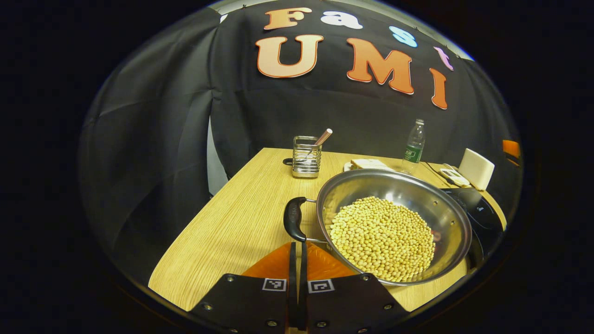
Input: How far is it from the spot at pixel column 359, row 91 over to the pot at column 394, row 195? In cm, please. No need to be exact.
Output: approx. 52 cm
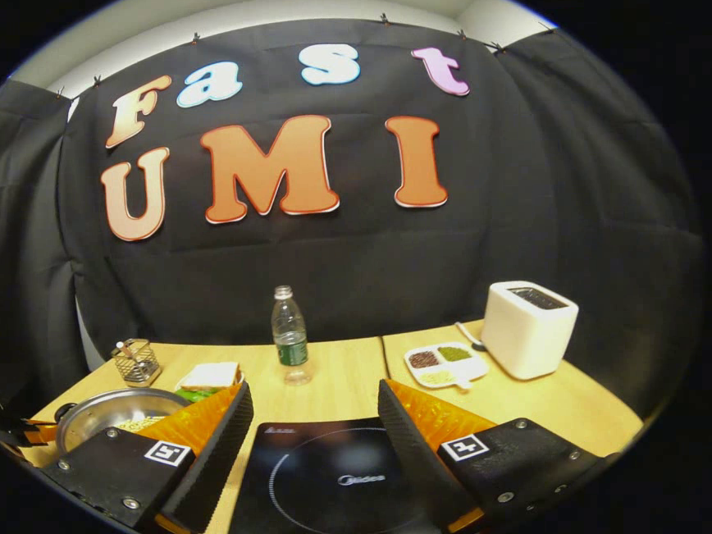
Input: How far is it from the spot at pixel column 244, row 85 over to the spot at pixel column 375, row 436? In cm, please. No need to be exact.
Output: approx. 97 cm
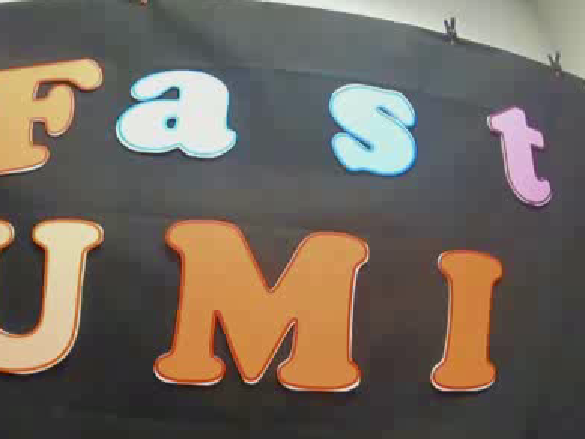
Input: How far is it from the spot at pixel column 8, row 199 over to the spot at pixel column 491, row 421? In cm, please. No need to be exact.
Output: approx. 103 cm
